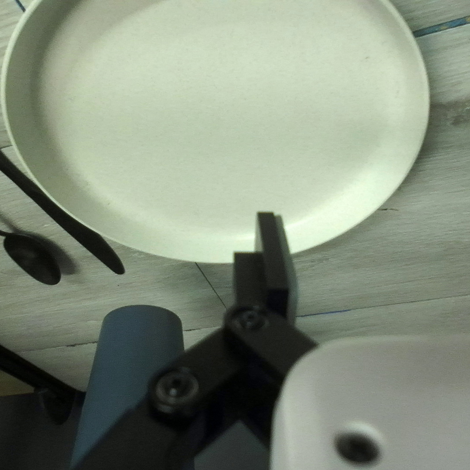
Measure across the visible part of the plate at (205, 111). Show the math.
Real size ≈ 25.0 cm
Opposite edges: (8, 131), (424, 131)
Apparent size = 424 − 8 = 416 px
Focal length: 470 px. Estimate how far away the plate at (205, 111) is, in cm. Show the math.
Distance = focal length × real size / apparent size = 470 × 25.0 / 416 = 28.2 cm
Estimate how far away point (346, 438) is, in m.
0.07
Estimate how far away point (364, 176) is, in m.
0.33
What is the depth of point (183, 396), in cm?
9.3
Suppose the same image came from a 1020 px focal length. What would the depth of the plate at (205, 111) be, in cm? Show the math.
Distance = focal length × real size / apparent size = 1020 × 25.0 / 416 = 61.3 cm
